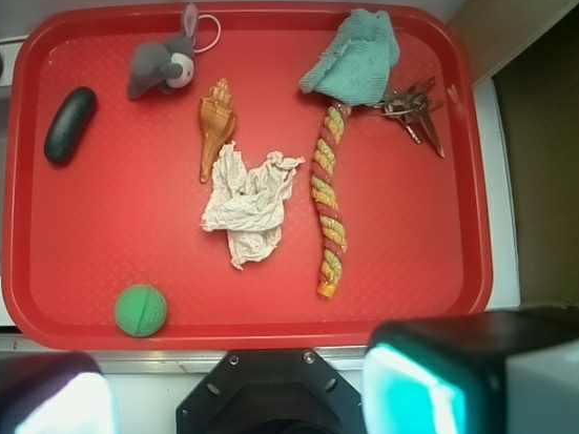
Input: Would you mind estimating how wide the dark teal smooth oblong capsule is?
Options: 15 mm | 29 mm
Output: 29 mm
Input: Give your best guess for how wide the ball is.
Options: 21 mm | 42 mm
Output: 42 mm
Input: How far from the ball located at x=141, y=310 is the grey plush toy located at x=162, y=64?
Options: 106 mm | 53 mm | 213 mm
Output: 213 mm
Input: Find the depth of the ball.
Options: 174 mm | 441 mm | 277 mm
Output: 277 mm
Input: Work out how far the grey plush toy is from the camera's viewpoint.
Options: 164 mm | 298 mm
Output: 298 mm
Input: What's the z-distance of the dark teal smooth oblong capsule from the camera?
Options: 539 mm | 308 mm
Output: 308 mm
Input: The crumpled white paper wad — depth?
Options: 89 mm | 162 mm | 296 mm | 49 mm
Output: 296 mm
